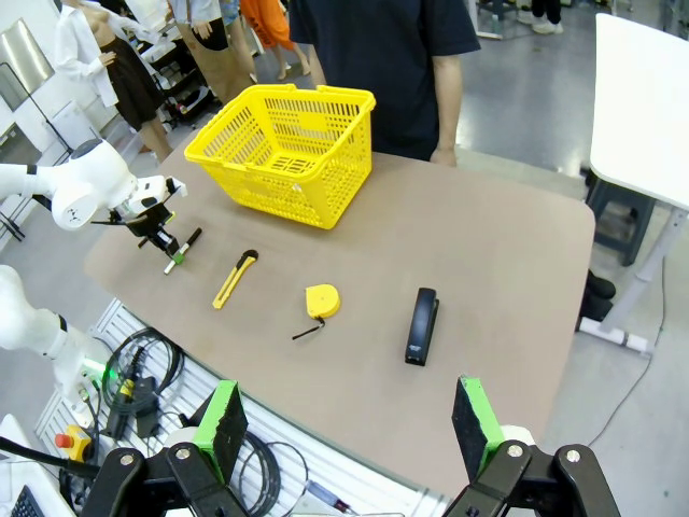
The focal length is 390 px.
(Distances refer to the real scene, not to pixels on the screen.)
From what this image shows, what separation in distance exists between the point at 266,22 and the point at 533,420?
3.166 metres

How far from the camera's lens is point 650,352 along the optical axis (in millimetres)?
1256

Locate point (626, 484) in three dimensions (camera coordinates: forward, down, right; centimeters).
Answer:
(103.0, 80.2, 105.2)

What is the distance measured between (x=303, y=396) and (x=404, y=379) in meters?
0.166

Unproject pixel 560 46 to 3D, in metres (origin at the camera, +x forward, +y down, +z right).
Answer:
(2.606, -1.910, 1.844)

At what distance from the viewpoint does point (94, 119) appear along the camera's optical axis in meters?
3.478

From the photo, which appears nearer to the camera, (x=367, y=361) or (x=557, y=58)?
(x=367, y=361)

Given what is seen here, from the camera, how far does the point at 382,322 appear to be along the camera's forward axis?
652 mm

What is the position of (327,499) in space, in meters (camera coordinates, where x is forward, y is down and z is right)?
(0.624, 0.414, -0.031)

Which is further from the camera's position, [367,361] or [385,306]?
[385,306]

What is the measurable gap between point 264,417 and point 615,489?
4.299 feet

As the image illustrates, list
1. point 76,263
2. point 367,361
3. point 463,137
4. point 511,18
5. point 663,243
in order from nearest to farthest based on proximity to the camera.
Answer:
point 367,361
point 663,243
point 463,137
point 76,263
point 511,18

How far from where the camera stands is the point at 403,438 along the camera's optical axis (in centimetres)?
53.8

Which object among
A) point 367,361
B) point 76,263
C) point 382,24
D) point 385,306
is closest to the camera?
point 367,361

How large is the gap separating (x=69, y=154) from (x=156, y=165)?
1.630 m

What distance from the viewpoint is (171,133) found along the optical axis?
9.936ft

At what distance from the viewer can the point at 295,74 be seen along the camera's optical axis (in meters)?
3.047

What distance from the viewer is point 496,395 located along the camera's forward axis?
1.761ft

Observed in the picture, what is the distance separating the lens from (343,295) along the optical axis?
2.291 ft

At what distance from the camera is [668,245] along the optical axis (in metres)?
0.826

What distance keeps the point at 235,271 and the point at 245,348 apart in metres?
0.170

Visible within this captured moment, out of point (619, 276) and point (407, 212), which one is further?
point (619, 276)

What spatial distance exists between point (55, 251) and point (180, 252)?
2.706m
